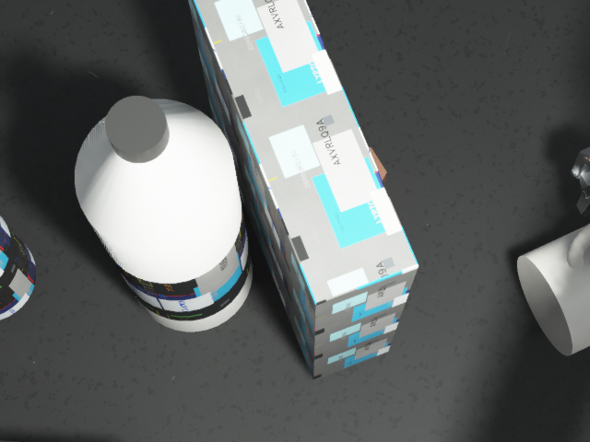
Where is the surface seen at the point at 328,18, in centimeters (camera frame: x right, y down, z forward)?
(2.6, -15.5, 96.8)

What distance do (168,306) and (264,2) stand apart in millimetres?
229

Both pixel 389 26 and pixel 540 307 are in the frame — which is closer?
pixel 540 307

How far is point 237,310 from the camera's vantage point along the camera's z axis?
906 mm

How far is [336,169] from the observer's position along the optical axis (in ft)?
2.168

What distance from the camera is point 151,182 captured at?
0.642 metres

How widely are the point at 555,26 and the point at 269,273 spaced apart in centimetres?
29.1

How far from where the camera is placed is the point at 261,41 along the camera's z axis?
0.681 meters

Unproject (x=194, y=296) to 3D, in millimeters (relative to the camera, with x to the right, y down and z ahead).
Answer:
(-64, 47, 795)

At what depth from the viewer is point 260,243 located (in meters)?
0.909

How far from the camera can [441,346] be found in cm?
89.8

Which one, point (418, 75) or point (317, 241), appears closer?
point (317, 241)

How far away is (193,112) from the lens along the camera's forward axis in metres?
0.688

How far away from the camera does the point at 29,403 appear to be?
890 millimetres

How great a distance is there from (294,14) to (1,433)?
0.388m

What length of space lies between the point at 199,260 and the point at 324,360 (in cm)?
14.2

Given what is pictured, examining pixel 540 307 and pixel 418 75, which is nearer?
pixel 540 307
